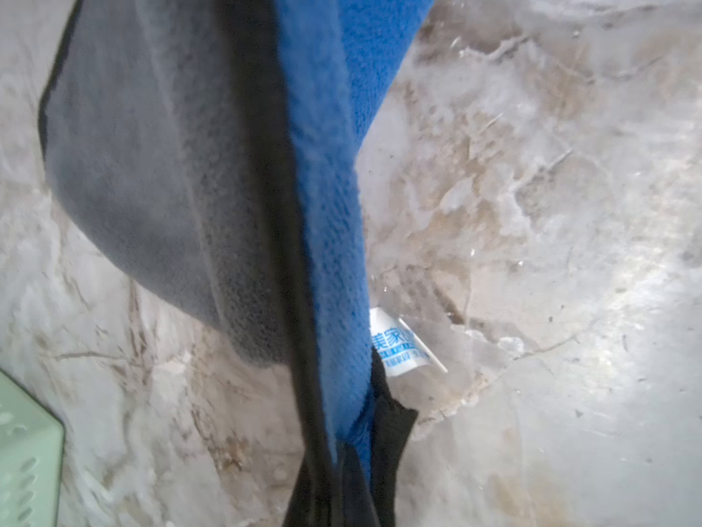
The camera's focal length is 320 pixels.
Prompt: what depth is the spot at [588, 452] at
a. 228 mm b. 112 mm c. 464 mm
Response: b

Prompt: what depth is the spot at [433, 377] at
a. 67 mm b. 236 mm c. 125 mm d. 443 mm
Response: c

Prompt: what depth is the spot at [174, 524] at
a. 179 mm b. 356 mm c. 706 mm d. 1402 mm
Response: a

